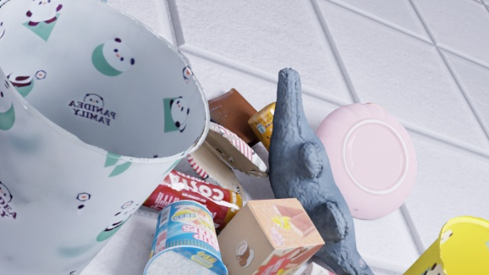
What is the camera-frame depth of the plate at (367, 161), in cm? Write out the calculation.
Edge pixels: (347, 105), (390, 213)
Real span parallel to the image plane ≈ 18.7 cm
Span in pixels = sqrt((390 - 347)^2 + (213 - 105)^2) = 116 px
Focal length ≈ 780 px
Distance = focal length * real span / span in pixels = 780 * 18.7 / 116 = 125.7 cm
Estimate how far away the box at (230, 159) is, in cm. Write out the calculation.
Edge pixels: (206, 134), (266, 176)
Real span parallel to the image plane ≈ 10.2 cm
Span in pixels = sqrt((266 - 206)^2 + (176 - 134)^2) = 73 px
Distance = focal length * real span / span in pixels = 780 * 10.2 / 73 = 109.0 cm
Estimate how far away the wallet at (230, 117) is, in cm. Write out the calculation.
Edge pixels: (210, 98), (256, 143)
Real span parallel to the image plane ≈ 10.1 cm
Span in pixels = sqrt((256 - 210)^2 + (143 - 98)^2) = 64 px
Distance = focal length * real span / span in pixels = 780 * 10.1 / 64 = 123.1 cm
